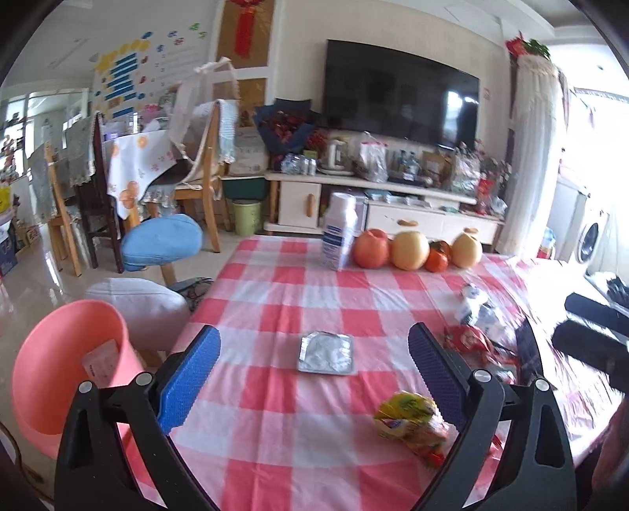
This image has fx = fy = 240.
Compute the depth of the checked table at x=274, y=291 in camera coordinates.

38 centimetres.

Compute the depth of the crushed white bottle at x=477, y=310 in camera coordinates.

31 centimetres.

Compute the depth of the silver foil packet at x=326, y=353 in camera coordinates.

26 centimetres.

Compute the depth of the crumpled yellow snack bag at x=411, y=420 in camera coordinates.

16 centimetres.

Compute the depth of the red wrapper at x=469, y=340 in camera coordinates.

26 centimetres.

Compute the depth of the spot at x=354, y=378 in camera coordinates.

24 centimetres.

